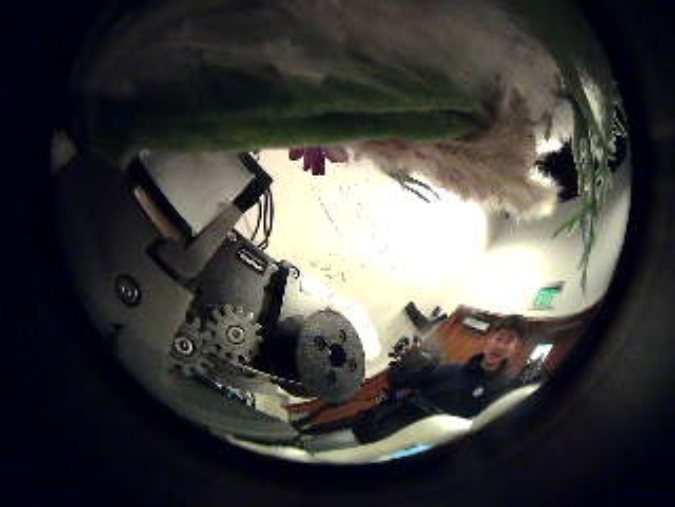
(1) Compute the depth of the spot at (382,241) in camera coordinates.
a) 1.178 m b) 2.030 m c) 6.030 m d) 3.499 m
Solution: a
(2) Compute the depth of the spot at (325,243) in camera coordinates.
a) 0.606 m b) 1.103 m
Solution: b
(3) Compute the depth of the spot at (283,210) in camera coordinates.
a) 0.804 m b) 1.151 m
Solution: b
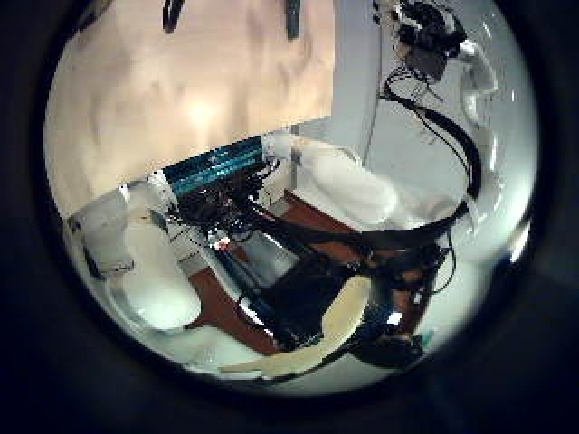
(4) Compute the depth of the spot at (303,113) in camera coordinates.
a) 0.169 m b) 0.249 m c) 0.540 m d) 0.367 m
Solution: c
(5) Compute the depth of the spot at (326,29) in camera coordinates.
a) 0.339 m b) 0.500 m
Solution: b
(6) Compute the depth of the spot at (294,24) in camera coordinates.
a) 0.700 m b) 0.155 m c) 0.330 m
Solution: c
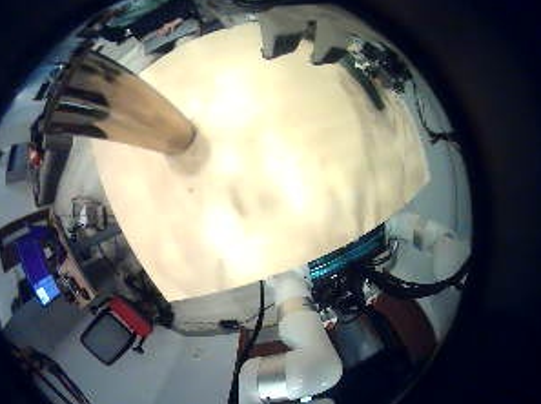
(7) Compute the depth of the spot at (152,253) in camera coordinates.
a) 0.274 m b) 0.133 m
Solution: a
(8) Compute the depth of the spot at (244,110) in camera coordinates.
a) 1.218 m b) 0.281 m c) 0.585 m d) 2.537 m
Solution: b
(9) Compute the depth of the spot at (261,261) in camera coordinates.
a) 1.123 m b) 2.083 m c) 0.327 m d) 0.606 m
Solution: c
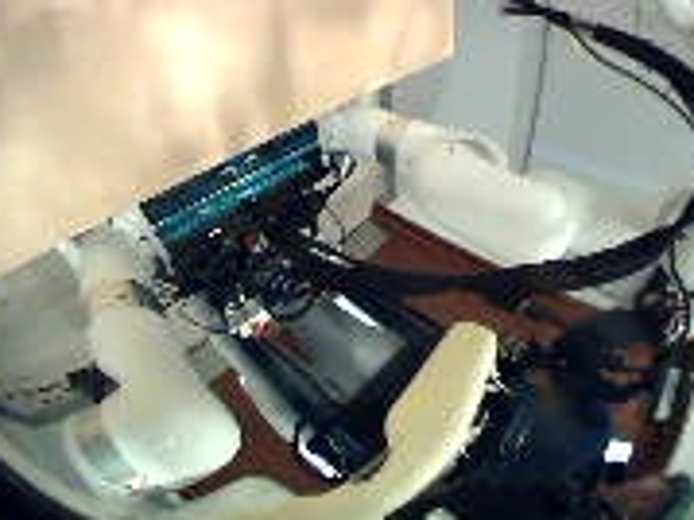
(10) Compute the depth of the spot at (482,48) in camera coordinates.
a) 0.835 m b) 1.815 m
Solution: a
(11) Compute the depth of the spot at (393,130) in camera coordinates.
a) 0.422 m b) 0.655 m c) 0.272 m d) 0.175 m
Solution: a
(12) Compute the depth of the spot at (157,1) in camera coordinates.
a) 0.055 m b) 0.195 m c) 0.103 m
Solution: b
